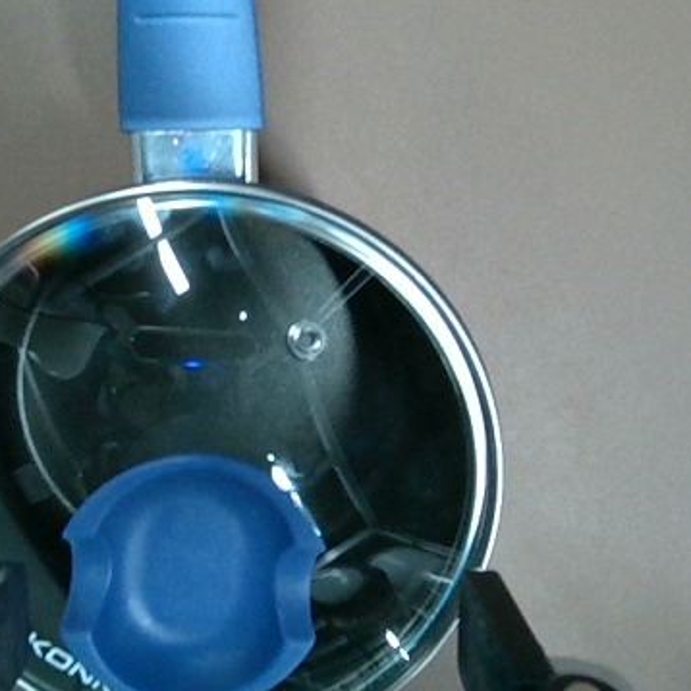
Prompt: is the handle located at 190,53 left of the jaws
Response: yes

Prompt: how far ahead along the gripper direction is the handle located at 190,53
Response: 3.0 cm

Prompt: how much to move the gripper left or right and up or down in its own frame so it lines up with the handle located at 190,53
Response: left: 1.5 cm, up: 12.8 cm

